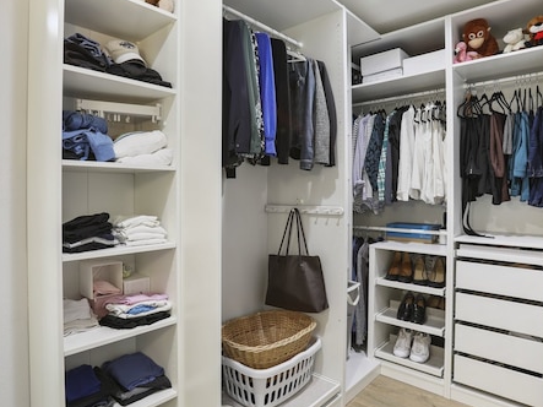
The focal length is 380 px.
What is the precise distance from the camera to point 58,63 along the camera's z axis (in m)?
1.19

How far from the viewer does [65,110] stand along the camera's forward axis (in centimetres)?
143

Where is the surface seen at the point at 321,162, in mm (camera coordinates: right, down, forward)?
(280, -237, 2191)

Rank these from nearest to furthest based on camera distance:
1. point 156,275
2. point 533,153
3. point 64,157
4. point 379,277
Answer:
1. point 64,157
2. point 156,275
3. point 533,153
4. point 379,277

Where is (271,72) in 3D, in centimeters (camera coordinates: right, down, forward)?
(-1, -66, 190)

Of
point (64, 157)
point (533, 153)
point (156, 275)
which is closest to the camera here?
point (64, 157)

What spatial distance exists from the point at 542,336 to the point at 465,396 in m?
0.59

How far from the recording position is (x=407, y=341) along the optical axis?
277cm

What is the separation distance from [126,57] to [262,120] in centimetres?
69

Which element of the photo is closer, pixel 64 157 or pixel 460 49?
pixel 64 157

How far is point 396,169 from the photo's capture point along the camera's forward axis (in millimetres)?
2804

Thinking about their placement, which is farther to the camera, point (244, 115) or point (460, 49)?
point (460, 49)

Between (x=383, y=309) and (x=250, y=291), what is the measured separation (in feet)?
3.52

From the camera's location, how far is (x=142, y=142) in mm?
1474

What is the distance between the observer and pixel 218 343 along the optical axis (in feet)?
5.00

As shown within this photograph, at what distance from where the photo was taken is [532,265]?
2.25 meters

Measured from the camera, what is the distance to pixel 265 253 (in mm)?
2596

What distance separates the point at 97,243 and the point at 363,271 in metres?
2.08

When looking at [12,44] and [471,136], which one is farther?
[471,136]

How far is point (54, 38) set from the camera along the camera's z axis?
3.93ft

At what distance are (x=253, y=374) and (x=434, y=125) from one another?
77.5 inches

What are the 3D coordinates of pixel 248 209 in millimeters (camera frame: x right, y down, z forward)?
(-160, 35, 2468)

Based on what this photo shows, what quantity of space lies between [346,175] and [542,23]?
139 centimetres
